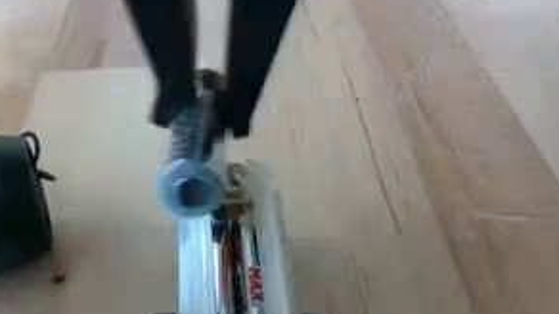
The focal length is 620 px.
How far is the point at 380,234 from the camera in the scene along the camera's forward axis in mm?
132

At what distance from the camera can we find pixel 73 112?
6.60 inches

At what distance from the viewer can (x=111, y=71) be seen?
184 millimetres

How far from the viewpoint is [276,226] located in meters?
0.105

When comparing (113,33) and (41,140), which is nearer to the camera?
(41,140)

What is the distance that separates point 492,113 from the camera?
167 mm

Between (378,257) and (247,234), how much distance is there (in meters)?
0.036

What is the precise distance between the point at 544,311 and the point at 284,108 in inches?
3.16

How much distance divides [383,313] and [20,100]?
0.119 m

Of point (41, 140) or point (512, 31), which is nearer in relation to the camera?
point (41, 140)

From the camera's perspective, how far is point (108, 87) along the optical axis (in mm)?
177

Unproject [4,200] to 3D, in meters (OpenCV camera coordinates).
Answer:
(-0.051, 0.008, 0.110)

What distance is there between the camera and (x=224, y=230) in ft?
0.339

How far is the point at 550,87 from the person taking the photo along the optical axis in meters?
0.177

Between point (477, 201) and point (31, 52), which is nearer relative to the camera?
point (477, 201)

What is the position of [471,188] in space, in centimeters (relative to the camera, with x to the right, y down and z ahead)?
(4.1, 0.7, 14.5)

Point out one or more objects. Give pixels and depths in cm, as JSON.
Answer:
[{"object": "white battery holder", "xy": [234, 309], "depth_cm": 9.1}]
